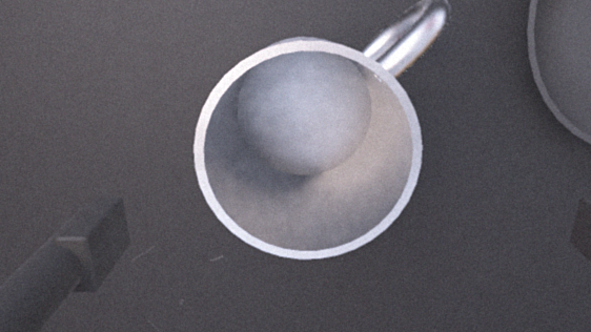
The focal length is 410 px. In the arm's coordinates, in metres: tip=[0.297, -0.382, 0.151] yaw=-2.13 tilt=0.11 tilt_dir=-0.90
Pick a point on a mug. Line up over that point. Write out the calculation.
Mug: at (317, 139)
Where the gripper would land: (323, 120)
Offset right in the picture ≈ -0.003 m
Offset up in the picture ≈ -0.010 m
Picture right, in the arm's axes = (cos(yaw), sin(yaw)) = (cos(-2.13), sin(-2.13)) = (-0.531, -0.848)
Picture up, in the arm's axes = (-sin(yaw), cos(yaw)) = (0.848, -0.531)
Move = offset right × picture right + offset up × picture up = -0.003 × (-0.531, -0.848) + (-0.010) × (0.848, -0.531) = (-0.007, 0.008) m
Goal = tip + move = (0.297, -0.382) + (-0.007, 0.008) = (0.290, -0.374) m
Distance to move = √((-0.007)² + 0.008²) = 0.011 m
Lined up before the move (within 0.02 m)? 0.011 < 0.02, so yes
